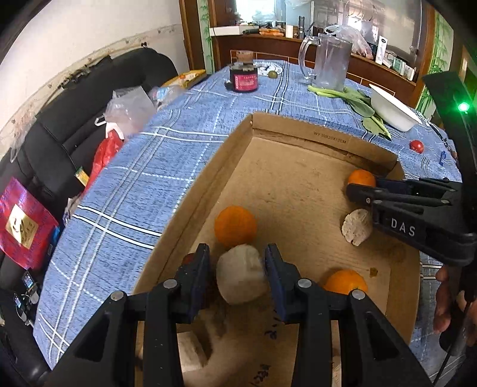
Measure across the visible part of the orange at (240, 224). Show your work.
True size ≈ 3.4 cm
Edge pixels: (214, 232), (256, 220)
Size in the image = √((256 - 214)² + (232 - 220)²) = 44 px
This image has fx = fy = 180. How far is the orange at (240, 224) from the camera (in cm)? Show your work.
Depth = focal length · true size / size in the image = 180 · 3.4 / 44 = 13.9 cm
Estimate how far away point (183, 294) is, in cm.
7.1
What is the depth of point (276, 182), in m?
0.190
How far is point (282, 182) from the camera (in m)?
0.189
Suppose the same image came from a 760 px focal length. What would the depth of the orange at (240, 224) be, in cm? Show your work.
Depth = focal length · true size / size in the image = 760 · 3.4 / 44 = 58.7 cm
